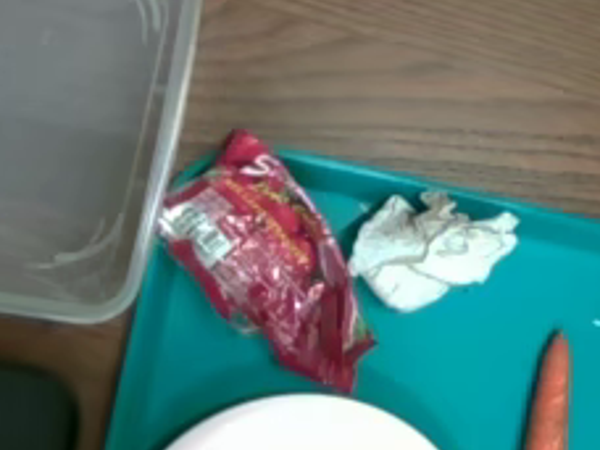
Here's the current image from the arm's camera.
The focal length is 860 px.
I'm curious how wide the red wrapper is.
(A) 11.0 centimetres (B) 18.0 centimetres (C) 6.7 centimetres
=> C
What's your best estimate of how long the red wrapper is?
(A) 20.2 centimetres (B) 11.8 centimetres (C) 6.9 centimetres
=> B
How far would I have to move to get from the red wrapper located at (246, 230) to the plate located at (317, 446) in a straight line?
(A) 11.4 centimetres (B) 7.7 centimetres
=> A
